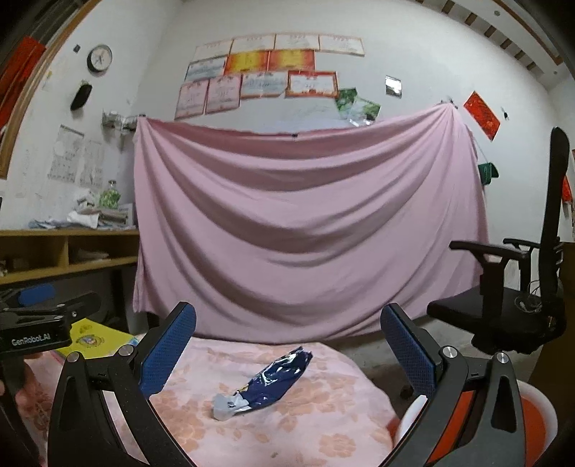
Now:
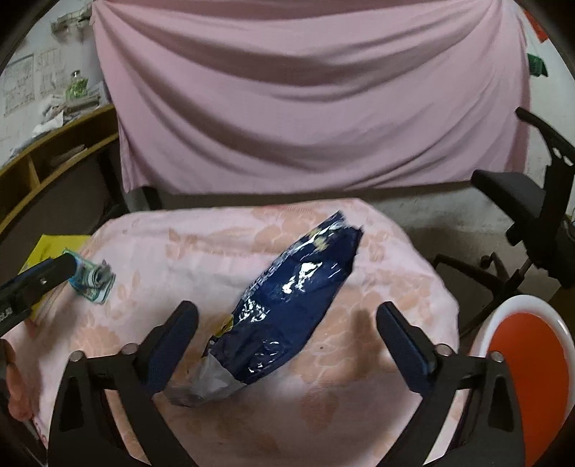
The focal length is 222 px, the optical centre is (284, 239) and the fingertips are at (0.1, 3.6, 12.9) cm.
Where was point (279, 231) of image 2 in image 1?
[271, 355]
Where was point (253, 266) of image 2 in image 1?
[257, 368]
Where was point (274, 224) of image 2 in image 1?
[267, 352]
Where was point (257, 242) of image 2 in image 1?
[258, 359]
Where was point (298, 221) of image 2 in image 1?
[281, 351]
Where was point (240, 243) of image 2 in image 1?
[249, 358]
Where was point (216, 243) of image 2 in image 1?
[235, 357]
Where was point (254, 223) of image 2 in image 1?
[257, 350]
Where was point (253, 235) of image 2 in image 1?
[256, 356]
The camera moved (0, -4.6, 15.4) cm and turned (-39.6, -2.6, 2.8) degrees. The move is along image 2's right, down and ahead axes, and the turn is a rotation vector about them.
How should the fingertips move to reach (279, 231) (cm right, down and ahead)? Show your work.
Match in image 1: (271, 355)
Lens distortion: too large to triangulate
Estimated depth ≈ 15.6 cm
Right of the camera = (x - centre x) × depth / focal length = (279 - 284) × 15.6 / 222 = -0.4 cm
Down from the camera = (y - centre y) × depth / focal length = (231 - 239) × 15.6 / 222 = -0.6 cm
Offset = (right, down, depth) - fingertips = (-0.4, -0.6, 15.6) - (0.1, 3.6, 12.9) = (-0.5, -4.2, 2.7) cm
If I closed now, would that point be between the fingertips? no
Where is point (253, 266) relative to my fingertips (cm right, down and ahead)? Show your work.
Match in image 1: (257, 368)
Lens distortion: too large to triangulate
Estimated depth ≈ 14.3 cm
Right of the camera = (x - centre x) × depth / focal length = (253 - 284) × 14.3 / 222 = -2.0 cm
Down from the camera = (y - centre y) × depth / focal length = (266 - 239) × 14.3 / 222 = 1.7 cm
Offset = (right, down, depth) - fingertips = (-2.0, 1.7, 14.3) - (0.1, 3.6, 12.9) = (-2.1, -1.9, 1.4) cm
If I closed now, would that point be between the fingertips? no
